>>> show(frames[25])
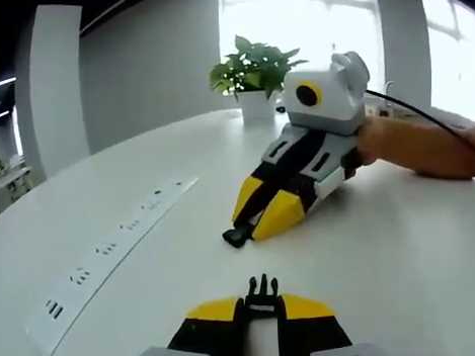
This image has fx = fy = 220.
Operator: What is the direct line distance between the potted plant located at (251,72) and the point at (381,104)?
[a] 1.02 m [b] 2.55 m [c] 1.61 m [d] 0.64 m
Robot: c
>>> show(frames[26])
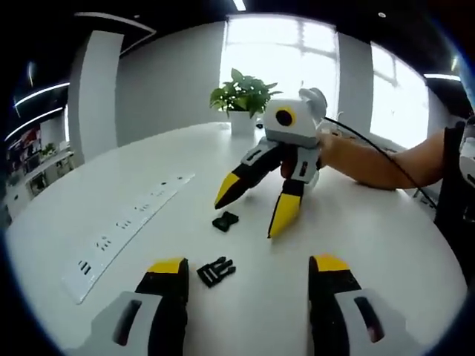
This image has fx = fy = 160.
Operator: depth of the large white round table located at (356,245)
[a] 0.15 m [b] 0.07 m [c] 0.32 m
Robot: a
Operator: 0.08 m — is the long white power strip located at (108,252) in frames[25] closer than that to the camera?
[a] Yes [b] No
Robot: b
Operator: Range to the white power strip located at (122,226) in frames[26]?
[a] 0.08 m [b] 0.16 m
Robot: b
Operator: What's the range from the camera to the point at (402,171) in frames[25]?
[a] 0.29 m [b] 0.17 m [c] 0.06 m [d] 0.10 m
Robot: a
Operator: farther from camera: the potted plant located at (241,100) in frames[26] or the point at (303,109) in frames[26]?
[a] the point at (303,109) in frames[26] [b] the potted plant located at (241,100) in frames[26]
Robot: b
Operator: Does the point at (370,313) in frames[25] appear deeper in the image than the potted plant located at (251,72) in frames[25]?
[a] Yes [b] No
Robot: b
